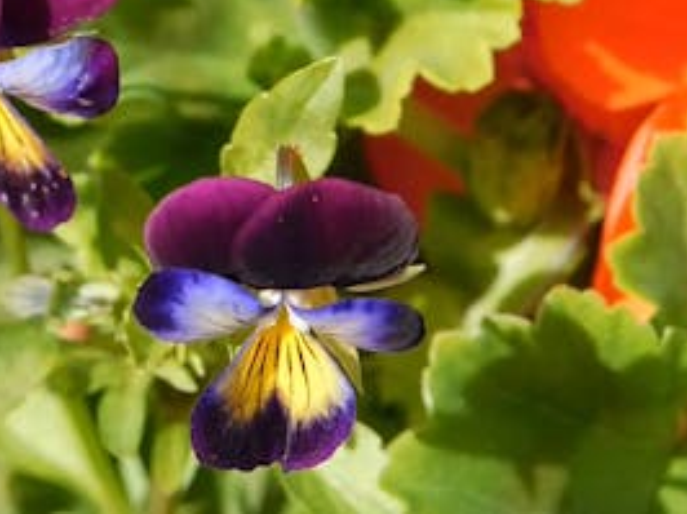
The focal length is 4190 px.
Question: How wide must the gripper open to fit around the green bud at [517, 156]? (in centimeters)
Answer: 0.8 centimeters

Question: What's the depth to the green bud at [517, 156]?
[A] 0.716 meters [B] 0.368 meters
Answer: [B]

